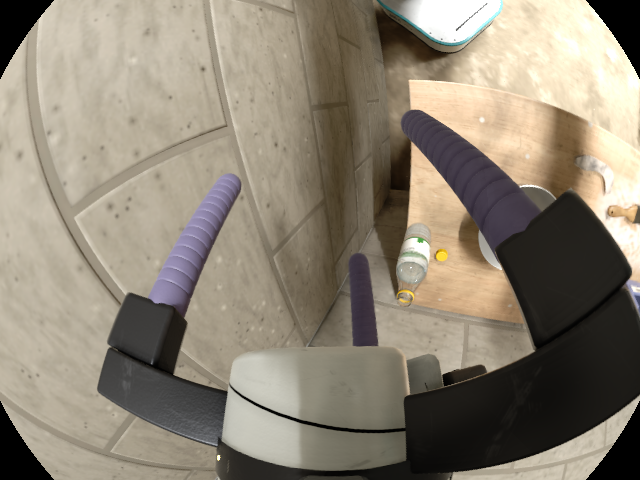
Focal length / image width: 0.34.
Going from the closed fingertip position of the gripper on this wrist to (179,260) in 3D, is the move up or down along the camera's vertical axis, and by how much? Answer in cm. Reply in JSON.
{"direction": "down", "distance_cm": 3.9}

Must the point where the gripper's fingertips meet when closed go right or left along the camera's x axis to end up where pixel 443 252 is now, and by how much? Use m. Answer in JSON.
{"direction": "right", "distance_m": 0.291}

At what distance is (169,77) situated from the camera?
0.15 metres

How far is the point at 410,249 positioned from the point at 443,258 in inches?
5.96

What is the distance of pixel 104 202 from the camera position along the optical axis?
0.13m

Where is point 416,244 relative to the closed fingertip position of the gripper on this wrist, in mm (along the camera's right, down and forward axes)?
(185, 40, 267)

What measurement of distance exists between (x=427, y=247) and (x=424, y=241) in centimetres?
1.5

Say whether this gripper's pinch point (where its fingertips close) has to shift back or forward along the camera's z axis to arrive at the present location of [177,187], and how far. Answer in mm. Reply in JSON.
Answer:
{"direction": "forward", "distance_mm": 63}

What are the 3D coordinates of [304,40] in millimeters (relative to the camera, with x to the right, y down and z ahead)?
(-33, -422, 318)

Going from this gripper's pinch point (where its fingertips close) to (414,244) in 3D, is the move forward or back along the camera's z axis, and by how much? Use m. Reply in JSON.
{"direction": "forward", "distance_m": 0.268}

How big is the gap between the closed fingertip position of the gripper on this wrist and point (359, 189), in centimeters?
65.2

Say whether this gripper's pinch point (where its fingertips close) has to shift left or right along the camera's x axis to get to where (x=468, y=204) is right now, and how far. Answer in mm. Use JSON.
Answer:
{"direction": "right", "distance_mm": 32}

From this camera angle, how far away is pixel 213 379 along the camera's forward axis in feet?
0.91

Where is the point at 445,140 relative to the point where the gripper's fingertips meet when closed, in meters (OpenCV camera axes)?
(0.035, -0.003, -0.077)

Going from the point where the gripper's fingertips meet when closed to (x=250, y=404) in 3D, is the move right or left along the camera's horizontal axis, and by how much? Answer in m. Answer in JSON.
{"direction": "left", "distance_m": 0.023}

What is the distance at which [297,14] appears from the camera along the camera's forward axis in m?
0.27

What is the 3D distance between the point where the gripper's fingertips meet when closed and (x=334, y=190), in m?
0.45

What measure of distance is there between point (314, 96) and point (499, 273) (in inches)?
24.61

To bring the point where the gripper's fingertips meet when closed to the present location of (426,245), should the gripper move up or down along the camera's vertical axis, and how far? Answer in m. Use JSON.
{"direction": "down", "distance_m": 0.042}

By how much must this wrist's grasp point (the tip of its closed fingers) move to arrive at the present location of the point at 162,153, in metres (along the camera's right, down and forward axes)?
(-0.176, -0.061, 0.037)
